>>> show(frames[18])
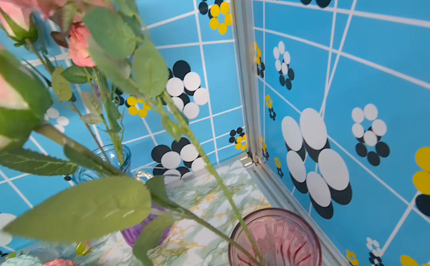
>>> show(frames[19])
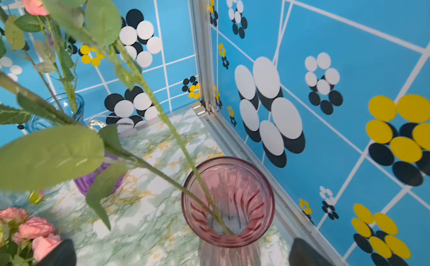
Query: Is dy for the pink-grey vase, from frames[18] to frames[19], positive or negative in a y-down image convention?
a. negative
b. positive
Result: a
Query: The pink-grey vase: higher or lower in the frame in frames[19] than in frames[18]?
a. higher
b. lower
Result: a
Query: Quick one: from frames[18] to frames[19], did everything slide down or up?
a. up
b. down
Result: a
